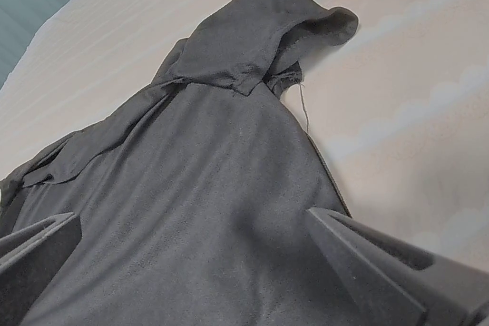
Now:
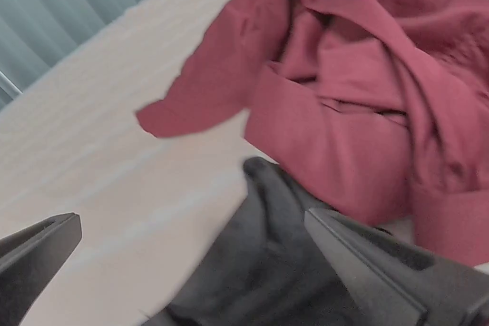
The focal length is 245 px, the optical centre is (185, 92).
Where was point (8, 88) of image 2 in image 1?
out of view
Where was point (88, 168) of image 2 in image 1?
out of view
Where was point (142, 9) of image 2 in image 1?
out of view
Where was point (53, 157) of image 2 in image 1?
[124, 3]
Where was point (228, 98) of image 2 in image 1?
out of view
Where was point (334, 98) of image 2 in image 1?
out of view
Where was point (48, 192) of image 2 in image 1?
[122, 16]
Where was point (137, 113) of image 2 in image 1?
out of view
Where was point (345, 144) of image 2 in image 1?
out of view
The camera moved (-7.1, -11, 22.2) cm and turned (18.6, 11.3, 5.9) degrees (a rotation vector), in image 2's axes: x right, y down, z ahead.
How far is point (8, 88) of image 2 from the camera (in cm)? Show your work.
Match in image 1: out of view, so can't triangulate
Depth ≈ 122.1 cm
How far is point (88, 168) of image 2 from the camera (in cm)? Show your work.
Match in image 1: out of view, so can't triangulate
Depth ≈ 28.1 cm
